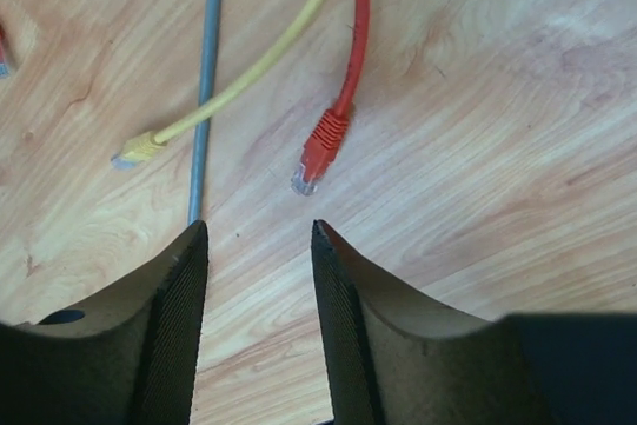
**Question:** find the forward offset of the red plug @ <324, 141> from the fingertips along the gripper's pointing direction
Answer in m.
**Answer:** Around 0.058 m forward.

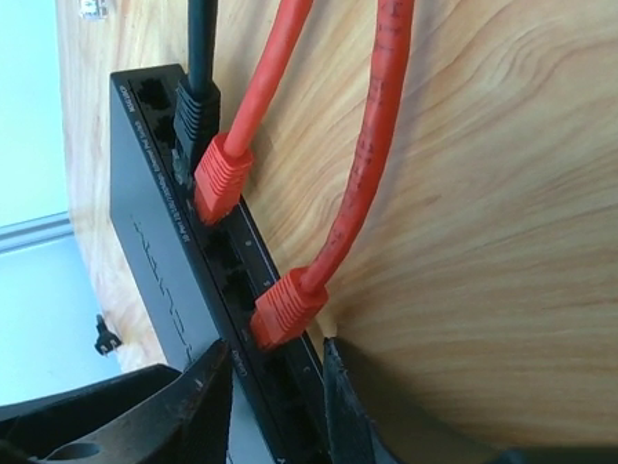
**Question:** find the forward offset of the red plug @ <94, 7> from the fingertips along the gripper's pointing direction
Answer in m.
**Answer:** Around 0.164 m forward.

